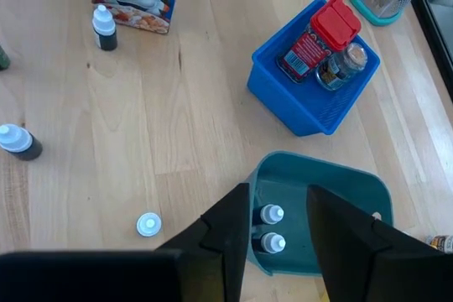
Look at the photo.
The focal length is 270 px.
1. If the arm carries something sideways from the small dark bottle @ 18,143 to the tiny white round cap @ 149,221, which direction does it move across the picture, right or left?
Right.
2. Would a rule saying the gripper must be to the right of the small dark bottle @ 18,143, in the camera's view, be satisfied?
Yes.
